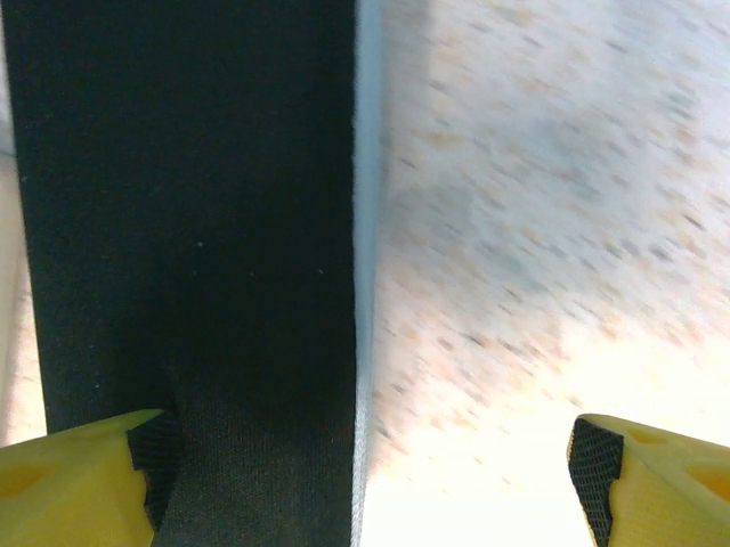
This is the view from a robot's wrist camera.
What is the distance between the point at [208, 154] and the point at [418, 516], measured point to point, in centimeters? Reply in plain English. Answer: The point at [208, 154] and the point at [418, 516] sit about 11.9 centimeters from each other.
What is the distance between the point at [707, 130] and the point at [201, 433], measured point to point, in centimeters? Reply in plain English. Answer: The point at [707, 130] and the point at [201, 433] sit about 15.4 centimeters from each other.
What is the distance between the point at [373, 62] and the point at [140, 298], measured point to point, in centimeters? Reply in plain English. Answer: The point at [373, 62] and the point at [140, 298] sit about 8.8 centimeters from each other.
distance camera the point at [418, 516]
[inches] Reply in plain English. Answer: Looking through the camera, the point at [418, 516] is about 5.2 inches away.
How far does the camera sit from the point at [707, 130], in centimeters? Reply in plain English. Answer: The estimated depth of the point at [707, 130] from the camera is 11.3 centimeters.
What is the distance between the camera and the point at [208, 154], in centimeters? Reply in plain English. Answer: Relative to the camera, the point at [208, 154] sits at a depth of 11.4 centimeters.
